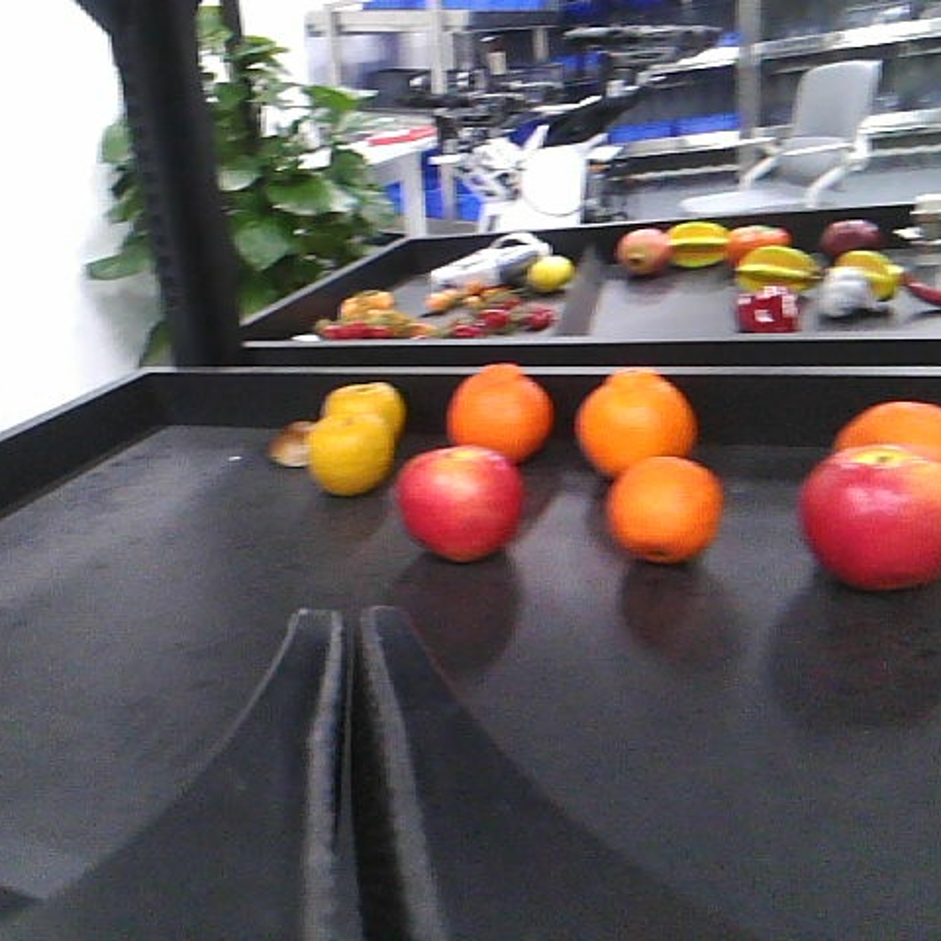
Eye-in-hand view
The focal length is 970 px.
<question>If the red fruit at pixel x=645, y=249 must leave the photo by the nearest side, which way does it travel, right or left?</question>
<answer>Right</answer>
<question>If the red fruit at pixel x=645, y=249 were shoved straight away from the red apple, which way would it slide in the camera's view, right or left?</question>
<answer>Right</answer>
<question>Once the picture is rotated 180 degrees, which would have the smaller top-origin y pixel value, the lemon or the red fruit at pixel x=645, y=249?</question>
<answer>The lemon</answer>
